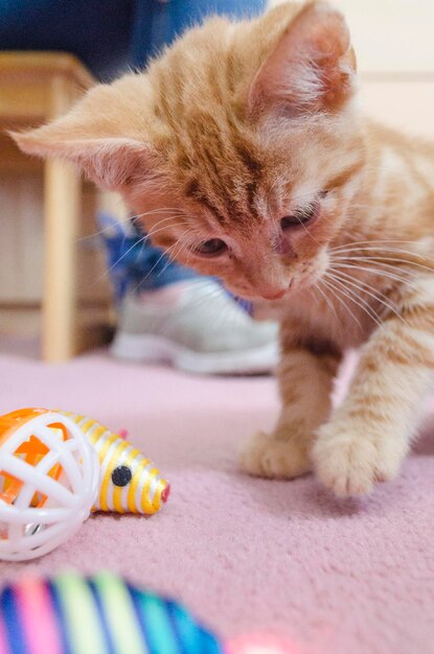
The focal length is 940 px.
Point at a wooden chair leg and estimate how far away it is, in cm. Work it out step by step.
Location: (60, 260)
Opposite edges: (58, 360), (62, 162)
Size in the image = sqrt((62 - 58)^2 + (360 - 162)^2) = 198 px
Actual size: about 25.0 cm
Distance = focal length * actual size / size in the image = 940 * 25.0 / 198 = 118.7 cm
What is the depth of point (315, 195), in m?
0.694
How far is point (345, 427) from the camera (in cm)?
68.2
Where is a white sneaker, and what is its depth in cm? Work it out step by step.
Location: (195, 331)
Opposite edges: (119, 319), (278, 348)
Size in the image = sqrt((278 - 119)^2 + (348 - 319)^2) = 162 px
Actual size: about 19.6 cm
Distance = focal length * actual size / size in the image = 940 * 19.6 / 162 = 113.7 cm
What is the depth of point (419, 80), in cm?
124.4
